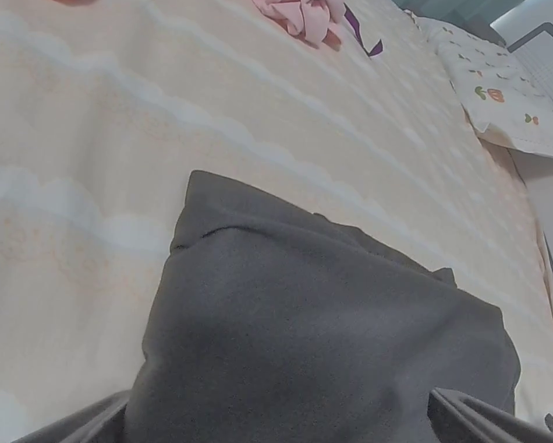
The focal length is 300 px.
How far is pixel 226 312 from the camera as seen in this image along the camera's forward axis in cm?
8.7

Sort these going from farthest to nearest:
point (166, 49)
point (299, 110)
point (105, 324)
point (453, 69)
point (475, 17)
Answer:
point (475, 17) > point (453, 69) > point (299, 110) > point (166, 49) > point (105, 324)

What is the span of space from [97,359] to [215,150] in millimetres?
112

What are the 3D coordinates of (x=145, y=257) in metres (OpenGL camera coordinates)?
(-0.052, -0.014, -0.113)

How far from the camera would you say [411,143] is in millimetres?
327

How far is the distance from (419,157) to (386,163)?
3.56 inches

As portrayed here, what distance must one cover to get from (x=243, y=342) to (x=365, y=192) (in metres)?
0.17

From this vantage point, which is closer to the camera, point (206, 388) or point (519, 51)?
point (206, 388)

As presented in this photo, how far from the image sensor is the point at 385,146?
11.00 inches

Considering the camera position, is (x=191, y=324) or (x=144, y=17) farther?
(x=144, y=17)

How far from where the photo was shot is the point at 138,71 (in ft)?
0.49

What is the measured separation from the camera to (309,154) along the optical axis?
201mm

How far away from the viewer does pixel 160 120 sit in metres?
0.14

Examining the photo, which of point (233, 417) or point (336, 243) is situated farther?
point (336, 243)

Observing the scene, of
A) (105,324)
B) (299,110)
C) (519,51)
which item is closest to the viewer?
(105,324)

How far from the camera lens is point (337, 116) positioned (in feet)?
0.81

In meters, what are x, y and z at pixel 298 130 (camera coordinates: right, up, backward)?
(0.015, 0.063, -0.206)

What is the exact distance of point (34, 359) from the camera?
7.5 centimetres

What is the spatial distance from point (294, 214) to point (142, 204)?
0.209 feet

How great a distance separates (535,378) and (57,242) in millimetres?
544

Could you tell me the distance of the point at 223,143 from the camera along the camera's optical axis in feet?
0.53

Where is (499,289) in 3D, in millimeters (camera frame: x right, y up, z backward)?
(286, -82, -324)

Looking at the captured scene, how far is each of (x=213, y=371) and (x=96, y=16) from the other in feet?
0.67
